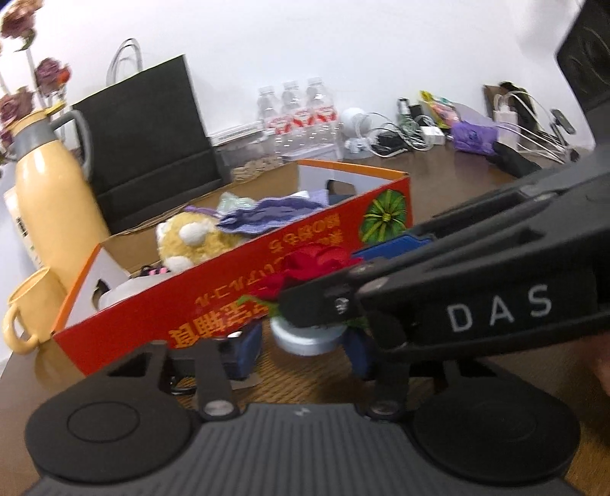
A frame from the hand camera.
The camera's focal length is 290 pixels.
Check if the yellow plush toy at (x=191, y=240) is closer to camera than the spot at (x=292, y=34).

yes

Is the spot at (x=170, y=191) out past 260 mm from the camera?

yes

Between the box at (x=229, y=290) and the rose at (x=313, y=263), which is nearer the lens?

the rose

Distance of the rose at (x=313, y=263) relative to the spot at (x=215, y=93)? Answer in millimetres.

~606 mm

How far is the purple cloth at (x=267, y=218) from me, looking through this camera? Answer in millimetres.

~225 mm

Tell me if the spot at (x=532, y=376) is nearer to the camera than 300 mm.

yes

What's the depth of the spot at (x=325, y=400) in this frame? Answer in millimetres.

~149 mm

